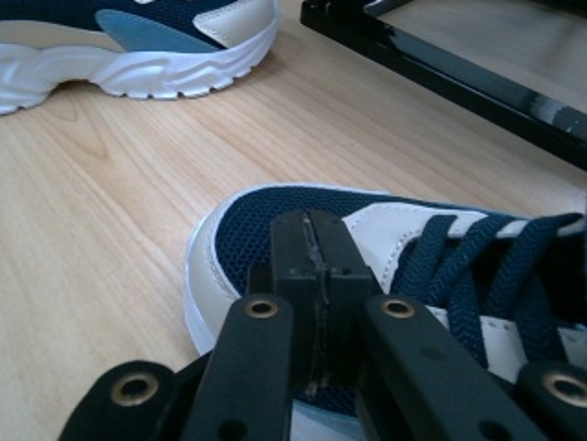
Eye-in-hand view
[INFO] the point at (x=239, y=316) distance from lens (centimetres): 6.7
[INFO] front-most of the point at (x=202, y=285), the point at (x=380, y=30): point at (x=202, y=285)
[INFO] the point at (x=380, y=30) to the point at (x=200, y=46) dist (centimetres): 13.0
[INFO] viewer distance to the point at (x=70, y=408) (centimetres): 12.9
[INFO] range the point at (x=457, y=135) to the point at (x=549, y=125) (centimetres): 4.6
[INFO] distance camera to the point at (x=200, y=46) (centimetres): 22.3
